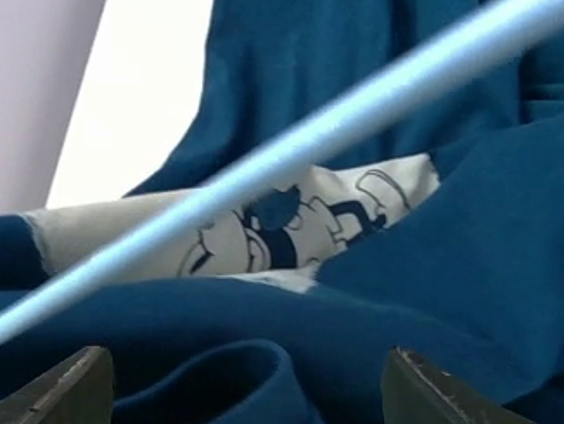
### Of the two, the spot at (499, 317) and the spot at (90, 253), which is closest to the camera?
spot at (90, 253)

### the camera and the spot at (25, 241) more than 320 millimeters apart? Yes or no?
no

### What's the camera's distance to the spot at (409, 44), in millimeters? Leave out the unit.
335

